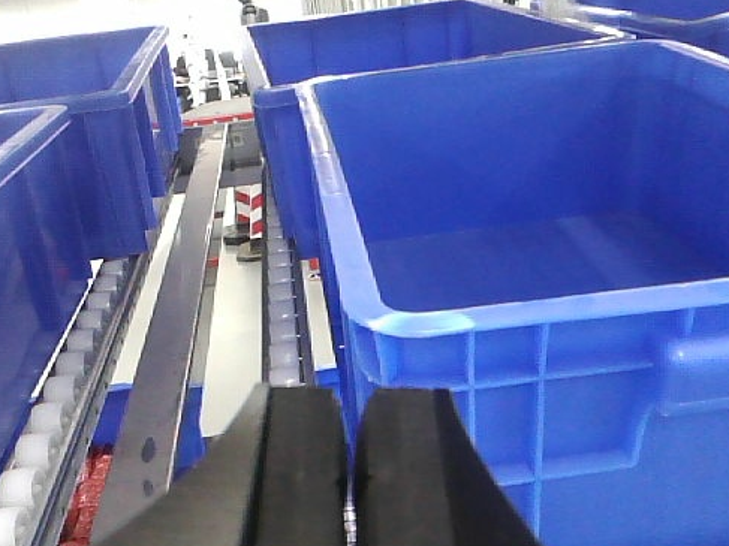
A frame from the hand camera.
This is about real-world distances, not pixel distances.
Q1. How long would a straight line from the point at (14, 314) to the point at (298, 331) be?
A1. 20.9 centimetres

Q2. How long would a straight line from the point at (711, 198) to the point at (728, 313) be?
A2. 36.2 centimetres

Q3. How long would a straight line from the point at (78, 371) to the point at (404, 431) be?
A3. 52.6 centimetres

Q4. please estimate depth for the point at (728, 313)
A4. 27.4 centimetres

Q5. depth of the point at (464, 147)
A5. 66.9 centimetres

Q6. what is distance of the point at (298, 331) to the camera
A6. 58.9 centimetres

